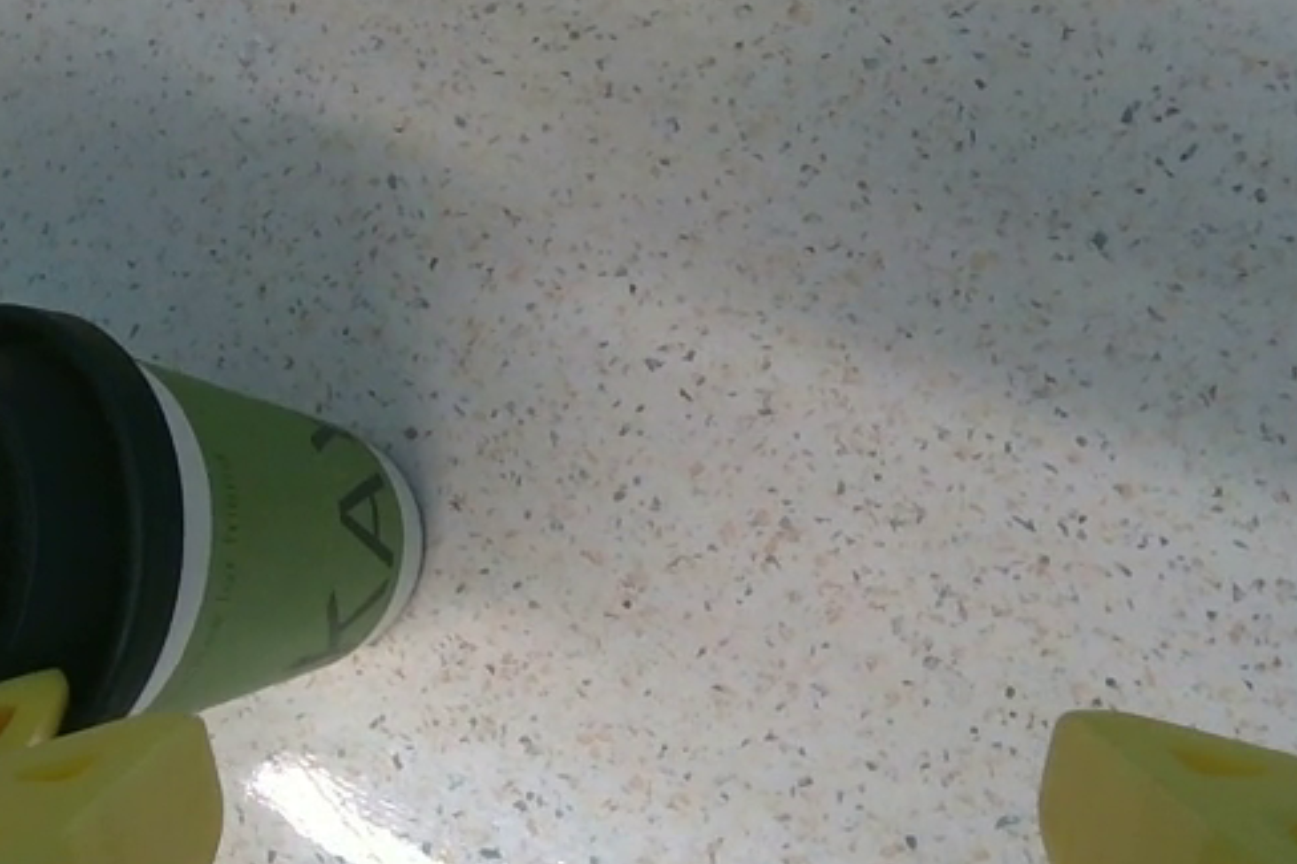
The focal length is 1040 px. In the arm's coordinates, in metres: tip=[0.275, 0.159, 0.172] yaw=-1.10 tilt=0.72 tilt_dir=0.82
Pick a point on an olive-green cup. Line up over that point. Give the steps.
Olive-green cup: pixel (264, 554)
Where the gripper would land: (823, 659)
Gap right in the picture ≈ -0.096 m
Gap up in the picture ≈ 0.023 m
Picture right, in the arm's axes = (cos(yaw), sin(yaw)) = (cos(-1.10), sin(-1.10)) = (0.454, -0.891)
Picture up, in the arm's axes = (-sin(yaw), cos(yaw)) = (0.891, 0.454)
Move = gap right * picture right + gap up * picture up = -0.096 * (0.454, -0.891) + 0.023 * (0.891, 0.454) = (-0.023, 0.096) m
New position = tip + move = (0.275, 0.159) + (-0.023, 0.096) = (0.252, 0.255) m
Distance to move = sqrt((-0.023)^2 + 0.096^2) = 0.099 m
Lined up to begin with (within 0.02 m)? 0.099 >= 0.02, so no
